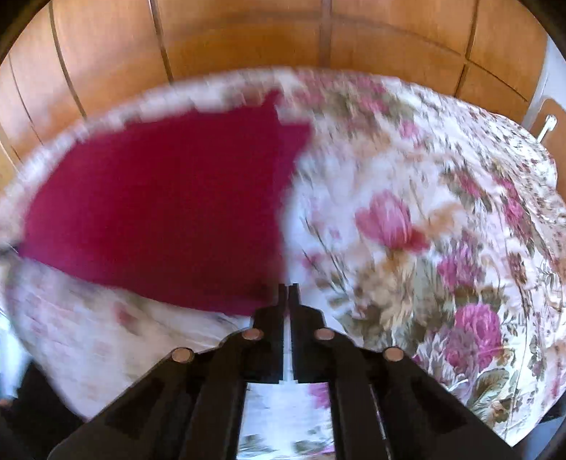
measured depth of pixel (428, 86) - 42 cm
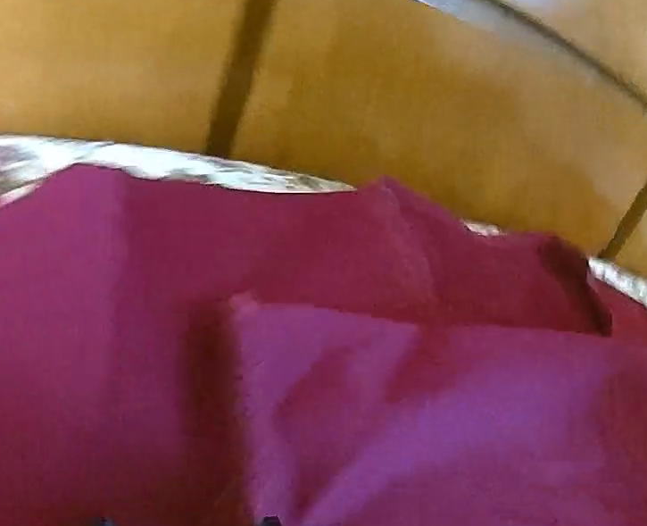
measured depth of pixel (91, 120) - 32 cm
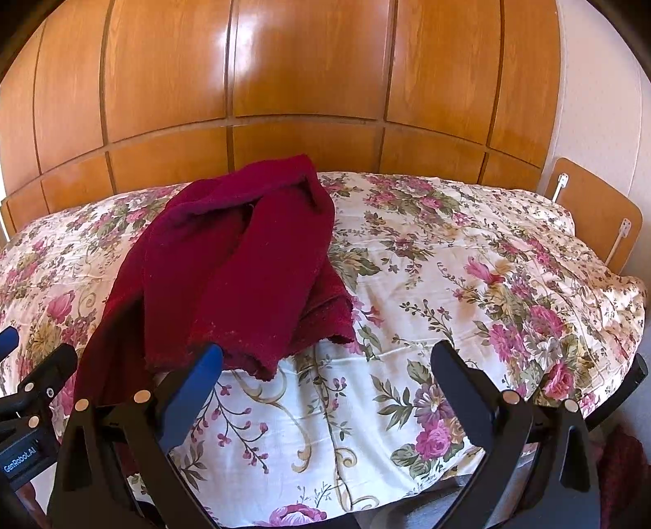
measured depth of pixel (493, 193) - 65 cm
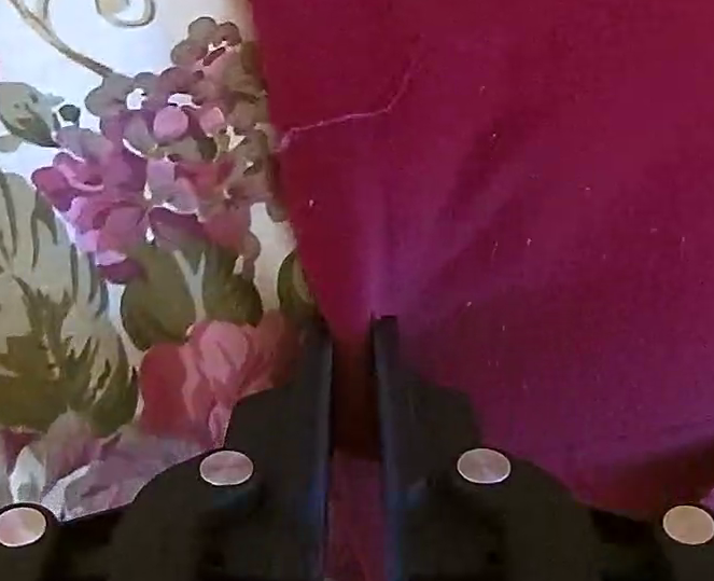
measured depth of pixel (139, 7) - 15 cm
